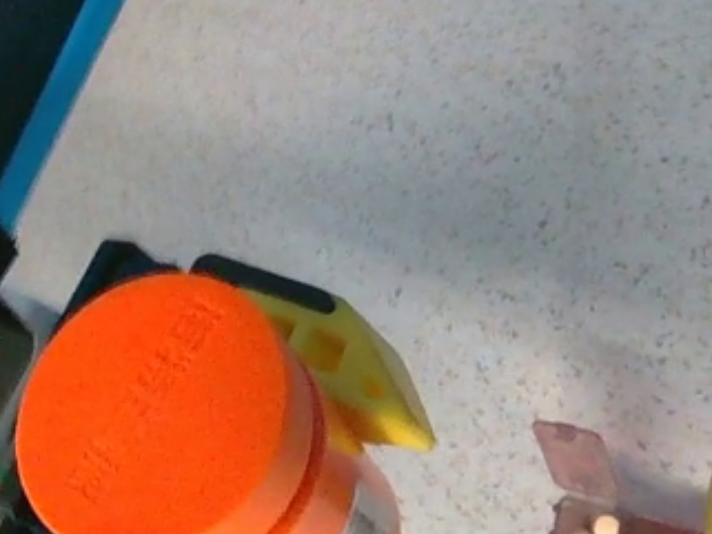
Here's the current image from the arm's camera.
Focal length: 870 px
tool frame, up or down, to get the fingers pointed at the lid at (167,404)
down

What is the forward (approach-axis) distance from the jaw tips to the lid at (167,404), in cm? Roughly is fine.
about 4 centimetres

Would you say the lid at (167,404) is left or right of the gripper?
left

